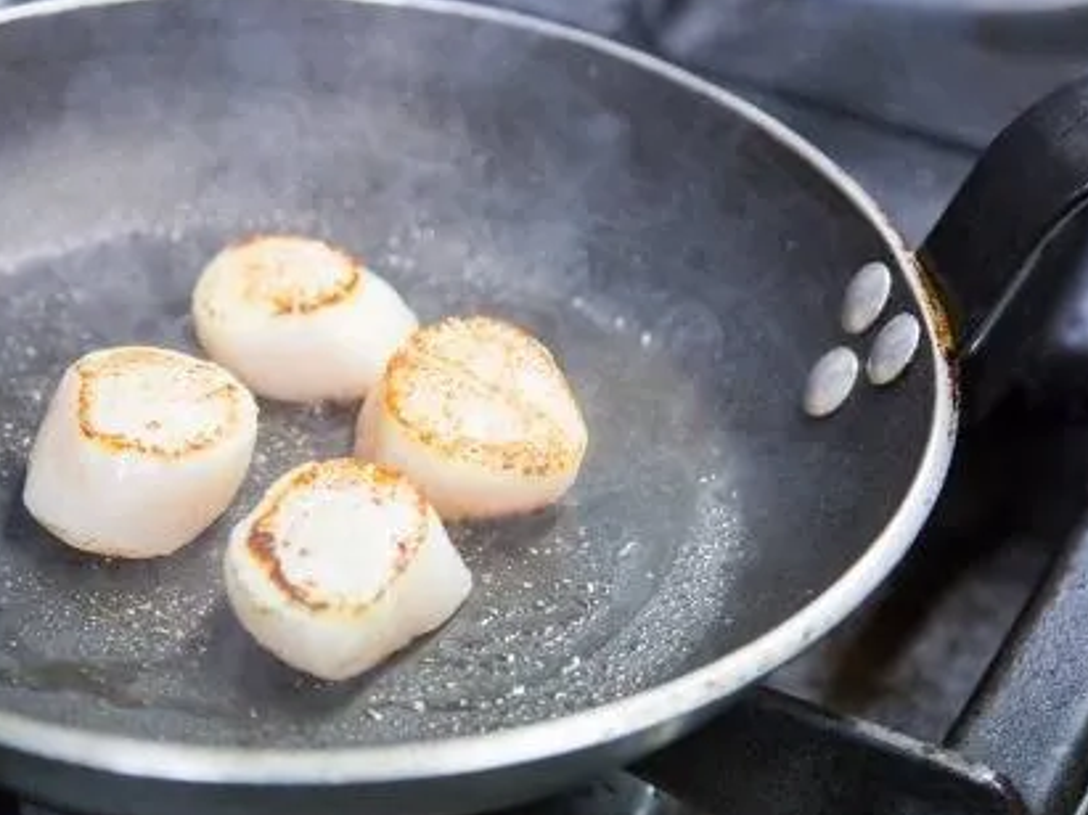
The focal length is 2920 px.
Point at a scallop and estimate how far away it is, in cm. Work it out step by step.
Position in the image: (342, 567)
Edge pixels: (226, 580), (461, 557)
Span in pixels = √((461 - 226)² + (580 - 557)²) = 236 px
True span ≈ 4.7 cm
Depth = focal length × true span / span in pixels = 2920 × 4.7 / 236 = 58.2 cm
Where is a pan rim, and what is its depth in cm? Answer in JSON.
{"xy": [210, 755], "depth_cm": 48.8}
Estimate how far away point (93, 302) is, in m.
0.70
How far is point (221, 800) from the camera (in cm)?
49.6
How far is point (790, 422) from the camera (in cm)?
64.9
